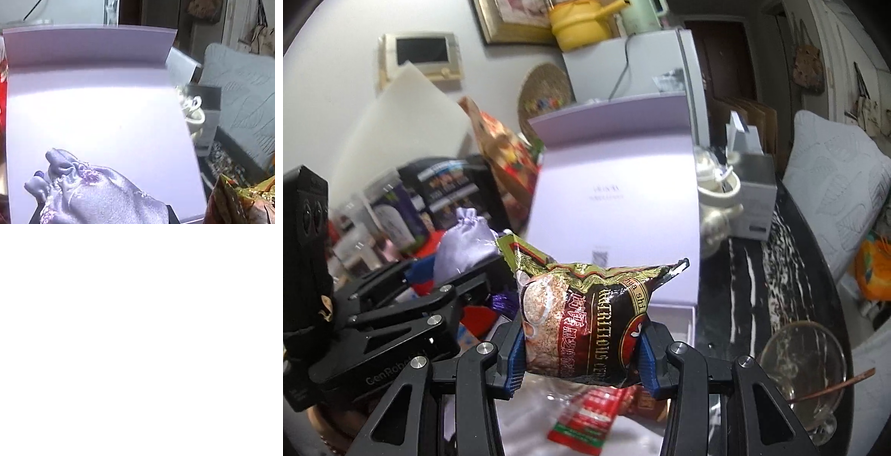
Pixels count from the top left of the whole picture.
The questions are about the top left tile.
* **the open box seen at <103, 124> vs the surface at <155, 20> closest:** The open box seen at <103, 124>.
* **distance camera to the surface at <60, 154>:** 4 inches.
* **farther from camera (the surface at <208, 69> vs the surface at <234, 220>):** The surface at <208, 69>.
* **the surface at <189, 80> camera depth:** 16 inches.
